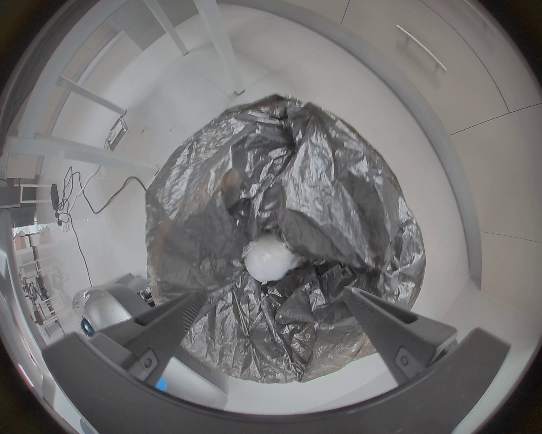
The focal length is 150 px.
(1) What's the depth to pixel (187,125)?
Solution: 33.5 centimeters.
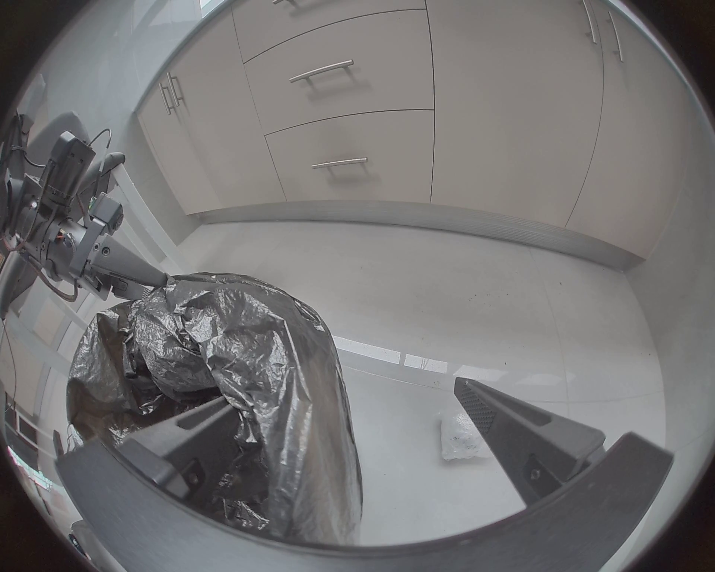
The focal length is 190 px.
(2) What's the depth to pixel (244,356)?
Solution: 6.3 centimeters.
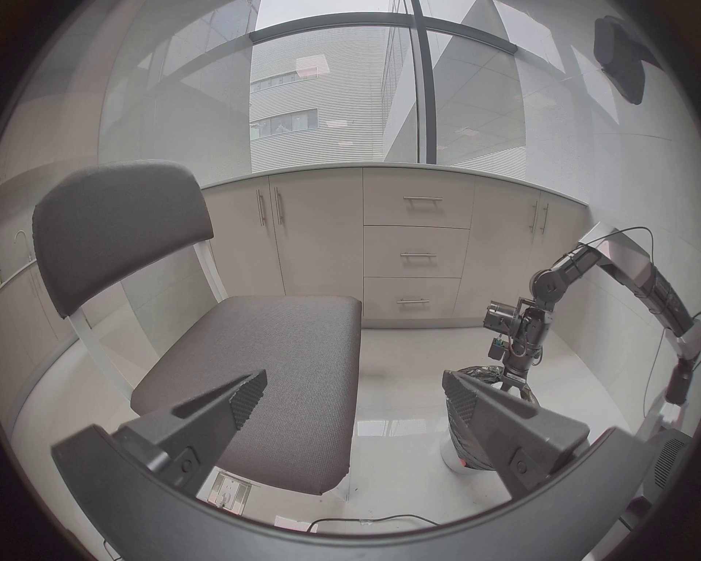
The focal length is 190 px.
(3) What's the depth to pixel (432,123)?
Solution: 84.1 centimeters.
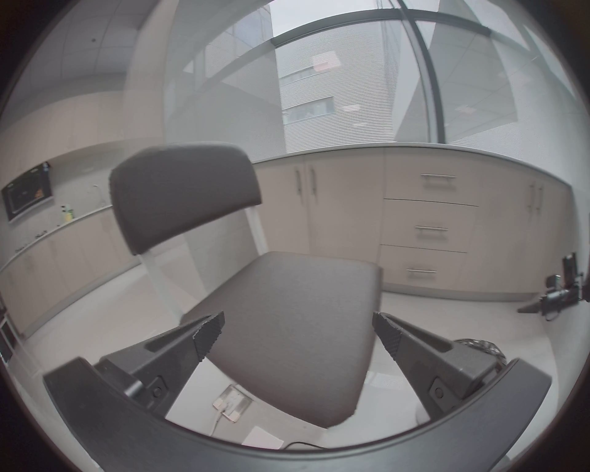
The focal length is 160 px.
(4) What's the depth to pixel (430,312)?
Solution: 63.1 centimeters.
